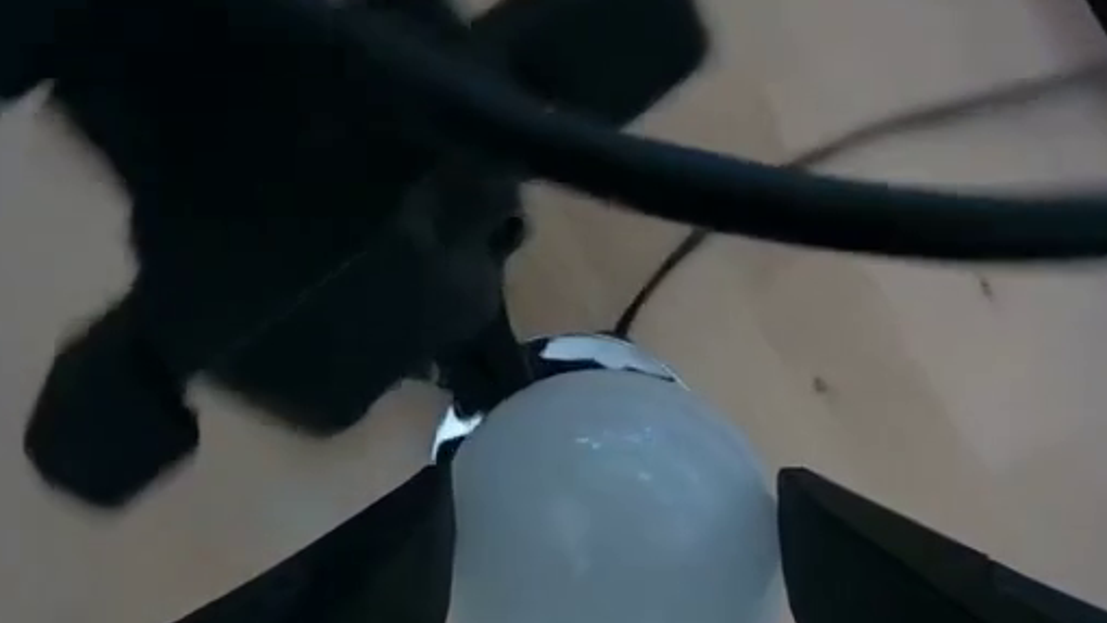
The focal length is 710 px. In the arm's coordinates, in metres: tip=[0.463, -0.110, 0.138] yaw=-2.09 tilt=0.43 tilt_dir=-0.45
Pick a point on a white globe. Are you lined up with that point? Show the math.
White globe: pixel (615, 563)
Spot straight below the gripper: (613, 487)
Error right in the picture ≈ 0.000 m
Error up in the picture ≈ -0.012 m
Picture right, in the arm's axes = (cos(yaw), sin(yaw)) = (cos(-2.09), sin(-2.09)) = (-0.496, -0.868)
Picture up, in the arm's axes = (-sin(yaw), cos(yaw)) = (0.868, -0.496)
Move = error right · picture right + error up · picture up = 0.000 · (-0.496, -0.868) + (-0.012) · (0.868, -0.496) = (-0.010, 0.006) m
New position = tip + move = (0.463, -0.110) + (-0.010, 0.006) = (0.453, -0.104) m
Distance to move = √((-0.010)² + 0.006²) = 0.012 m
Lined up (within 0.02 m)? 0.012 < 0.02, so yes
